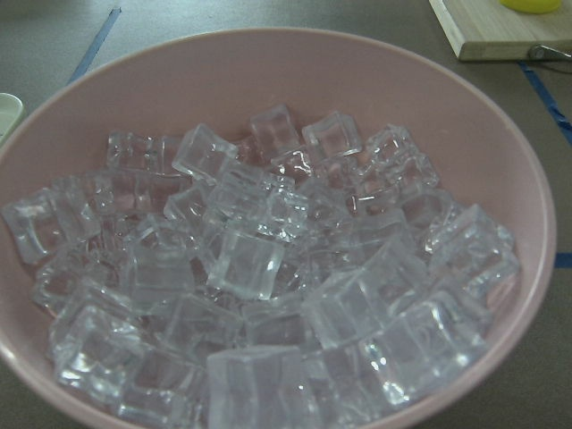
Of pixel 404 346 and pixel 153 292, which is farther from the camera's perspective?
pixel 153 292

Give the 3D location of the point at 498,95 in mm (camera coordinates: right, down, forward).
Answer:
(176, -101, 345)

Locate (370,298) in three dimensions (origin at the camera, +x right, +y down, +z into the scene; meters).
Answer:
(0.028, 0.027, 0.137)

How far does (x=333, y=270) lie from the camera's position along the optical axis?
172 millimetres

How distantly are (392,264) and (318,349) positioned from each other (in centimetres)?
3.9

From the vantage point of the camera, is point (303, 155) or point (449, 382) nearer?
point (449, 382)

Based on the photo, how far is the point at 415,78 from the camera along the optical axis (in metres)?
0.206

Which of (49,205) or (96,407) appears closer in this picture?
(96,407)

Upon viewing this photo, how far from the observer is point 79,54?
1.298ft

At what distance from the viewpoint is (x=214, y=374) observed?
11.5cm

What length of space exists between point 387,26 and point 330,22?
0.190 feet

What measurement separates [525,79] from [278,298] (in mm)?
324

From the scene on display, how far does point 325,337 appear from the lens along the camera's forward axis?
13.0 centimetres

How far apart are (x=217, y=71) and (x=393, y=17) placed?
28.9 centimetres

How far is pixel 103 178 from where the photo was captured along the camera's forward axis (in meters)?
0.191

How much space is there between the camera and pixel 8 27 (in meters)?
0.433

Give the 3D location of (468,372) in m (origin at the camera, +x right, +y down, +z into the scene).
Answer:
(0.049, 0.042, 0.111)

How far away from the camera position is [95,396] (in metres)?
0.119

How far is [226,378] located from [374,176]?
0.137 metres

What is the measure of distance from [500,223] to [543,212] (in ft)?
0.067

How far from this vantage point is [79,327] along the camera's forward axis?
12.7 cm

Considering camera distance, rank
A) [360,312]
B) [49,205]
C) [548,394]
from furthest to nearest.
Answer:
[548,394] → [49,205] → [360,312]

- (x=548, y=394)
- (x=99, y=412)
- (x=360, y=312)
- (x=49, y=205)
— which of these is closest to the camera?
(x=99, y=412)
